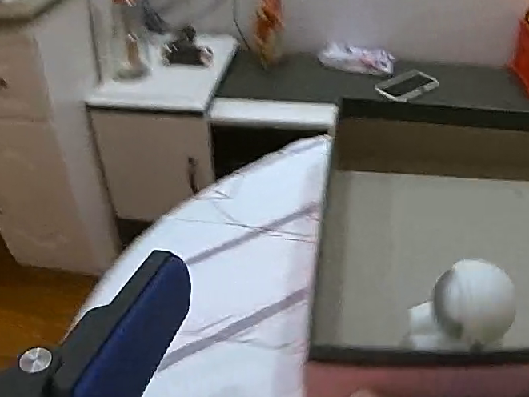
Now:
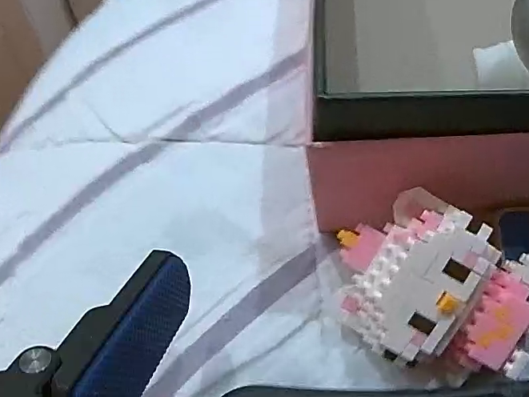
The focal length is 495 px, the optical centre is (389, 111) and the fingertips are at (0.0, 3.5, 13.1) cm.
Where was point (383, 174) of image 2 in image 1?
[345, 380]
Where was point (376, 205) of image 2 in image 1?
[340, 396]
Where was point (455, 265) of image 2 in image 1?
out of view
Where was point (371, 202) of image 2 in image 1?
[337, 394]
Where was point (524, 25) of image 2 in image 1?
[436, 301]
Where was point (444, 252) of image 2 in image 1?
out of view
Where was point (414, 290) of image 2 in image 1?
out of view
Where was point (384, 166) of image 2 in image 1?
[345, 377]
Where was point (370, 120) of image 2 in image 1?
[338, 355]
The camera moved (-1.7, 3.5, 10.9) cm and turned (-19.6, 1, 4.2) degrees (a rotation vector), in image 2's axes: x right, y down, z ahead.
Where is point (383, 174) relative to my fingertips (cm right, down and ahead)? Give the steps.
Match in image 1: (345, 380)
Lens distortion: too large to triangulate
Depth by eye ≈ 13.4 cm
Right of the camera = (x − centre x) × depth ÷ focal length = (383 − 389) × 13.4 ÷ 495 = -0.2 cm
Down from the camera = (y − centre y) × depth ÷ focal length = (174 − 111) × 13.4 ÷ 495 = 1.7 cm
From the fingertips = (right, down, depth) − fingertips = (-0.2, 1.7, 13.4) − (0.0, 3.5, 13.1) = (-0.2, -1.8, 0.3) cm
Between the fingers? maybe
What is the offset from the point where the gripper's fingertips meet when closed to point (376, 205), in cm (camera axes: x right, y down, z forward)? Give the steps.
Match in image 1: (340, 396)
Lens distortion: too large to triangulate
Depth by eye ≈ 14.5 cm
Right of the camera = (x − centre x) × depth ÷ focal length = (376 − 389) × 14.5 ÷ 495 = -0.4 cm
Down from the camera = (y − centre y) × depth ÷ focal length = (205 − 111) × 14.5 ÷ 495 = 2.8 cm
From the fingertips = (right, down, depth) − fingertips = (-0.4, 2.8, 14.5) − (0.0, 3.5, 13.1) = (-0.4, -0.7, 1.4) cm
Between the fingers? no
